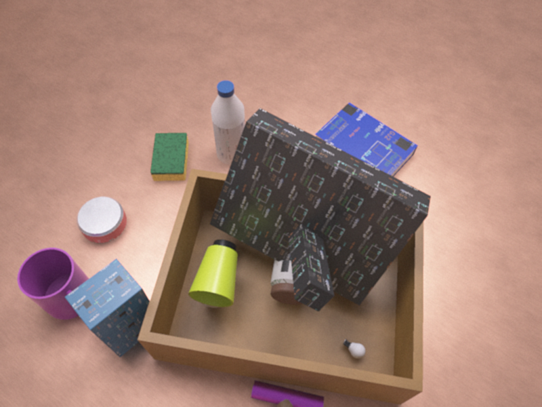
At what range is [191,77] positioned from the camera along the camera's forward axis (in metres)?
1.100

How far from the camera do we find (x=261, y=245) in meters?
0.795

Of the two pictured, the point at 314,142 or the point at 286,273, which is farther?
the point at 286,273

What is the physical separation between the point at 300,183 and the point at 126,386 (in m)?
0.423

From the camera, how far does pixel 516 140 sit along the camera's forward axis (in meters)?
1.021

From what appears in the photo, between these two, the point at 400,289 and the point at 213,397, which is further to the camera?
the point at 400,289

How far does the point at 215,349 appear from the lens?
665 mm

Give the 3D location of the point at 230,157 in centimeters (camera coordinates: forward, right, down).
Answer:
(95.4, -8.1, -9.2)

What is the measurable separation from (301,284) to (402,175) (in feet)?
1.426

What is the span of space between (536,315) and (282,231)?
0.469 meters

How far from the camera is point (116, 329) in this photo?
69.6cm

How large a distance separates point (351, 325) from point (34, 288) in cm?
53.1

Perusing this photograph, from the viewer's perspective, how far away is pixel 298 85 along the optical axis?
3.585ft

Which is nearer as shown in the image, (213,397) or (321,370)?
(321,370)

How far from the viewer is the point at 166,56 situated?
3.722 ft

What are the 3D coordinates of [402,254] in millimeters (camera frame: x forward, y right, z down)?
(833, 232, 90)

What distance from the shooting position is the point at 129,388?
0.750 m

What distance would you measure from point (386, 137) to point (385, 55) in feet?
0.929

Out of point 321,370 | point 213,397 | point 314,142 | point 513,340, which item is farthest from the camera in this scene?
point 513,340

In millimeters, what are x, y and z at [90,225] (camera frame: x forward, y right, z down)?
(858, -327, 40)

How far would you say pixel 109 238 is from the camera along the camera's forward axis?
2.847 ft

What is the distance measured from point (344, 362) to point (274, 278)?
0.177 metres

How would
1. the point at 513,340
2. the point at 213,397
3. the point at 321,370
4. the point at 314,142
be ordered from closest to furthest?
the point at 321,370 < the point at 314,142 < the point at 213,397 < the point at 513,340
